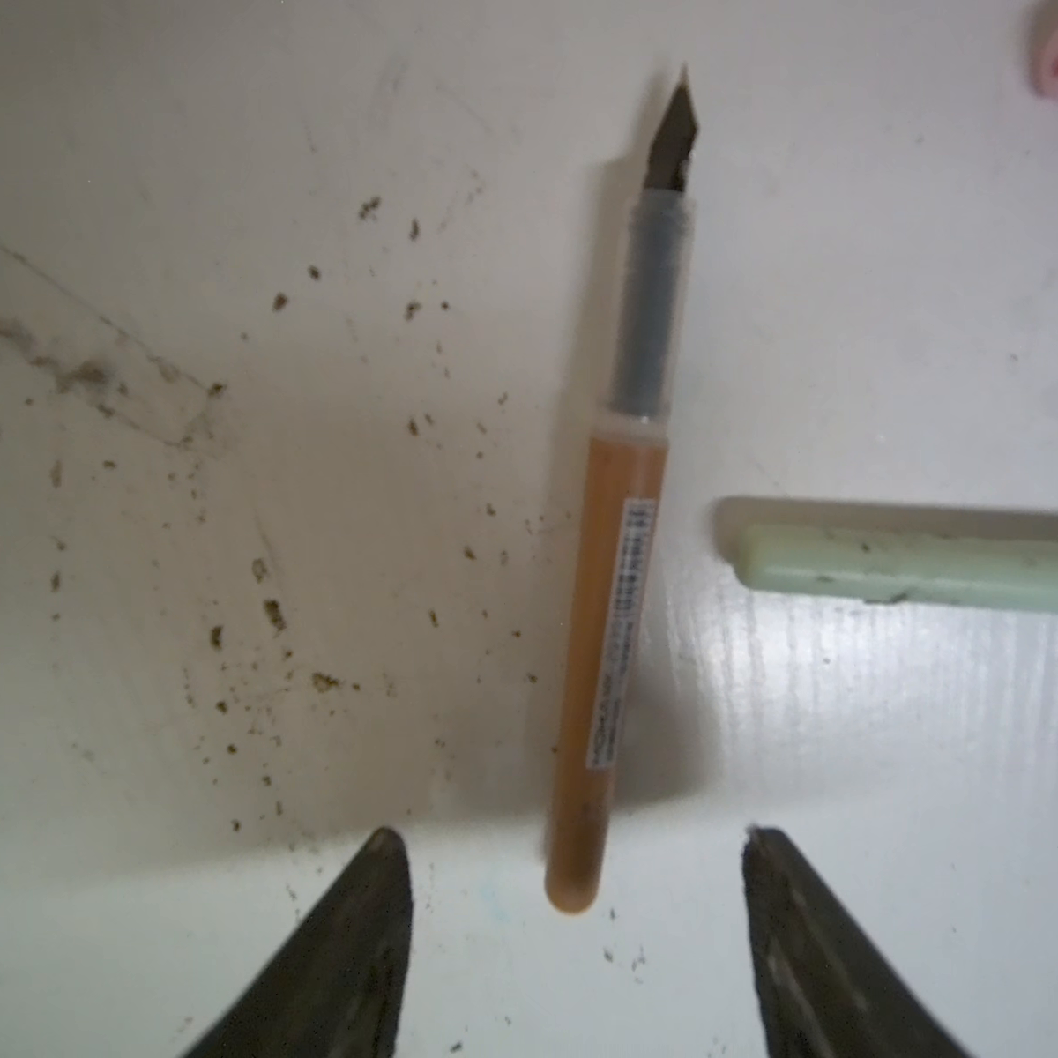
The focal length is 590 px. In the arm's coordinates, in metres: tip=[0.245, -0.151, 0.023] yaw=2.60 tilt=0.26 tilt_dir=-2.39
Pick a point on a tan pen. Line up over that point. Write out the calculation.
Tan pen: pixel (615, 566)
Spot straight below the gripper: (573, 832)
Gap right in the image: about 0.007 m
Gap up in the image: about 0.045 m
Image right, in the arm's axes = (cos(yaw), sin(yaw)) = (cos(2.60), sin(2.60)) = (-0.857, 0.516)
Image up, in the arm's axes = (-sin(yaw), cos(yaw)) = (-0.516, -0.857)
Move = gap right * image right + gap up * image up = 0.007 * (-0.857, 0.516) + 0.045 * (-0.516, -0.857) = (-0.029, -0.035) m
New position = tip + move = (0.245, -0.151) + (-0.029, -0.035) = (0.216, -0.186) m
Length of the move = sqrt((-0.029)^2 + (-0.035)^2) = 0.045 m
Lined up before the move (within 0.02 m)? 0.045 >= 0.02, so no
